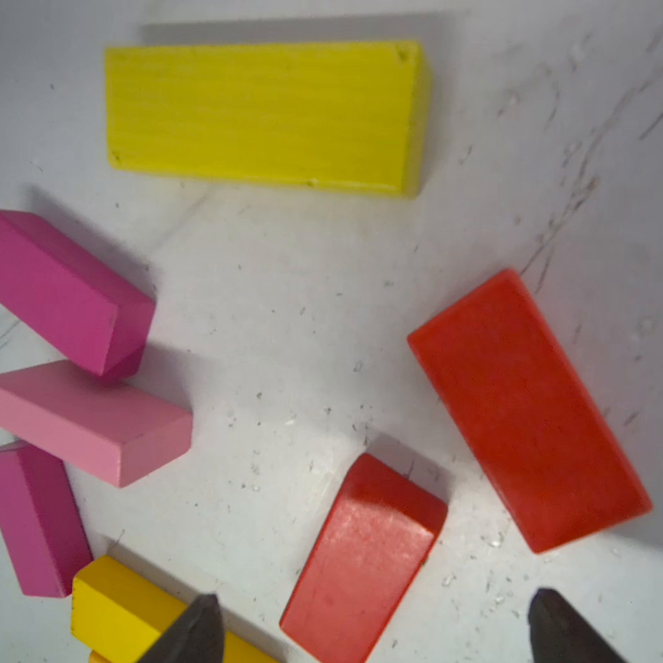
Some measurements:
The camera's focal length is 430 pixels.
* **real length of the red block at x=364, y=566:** 6.2 centimeters.
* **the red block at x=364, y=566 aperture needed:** 2.8 centimeters.
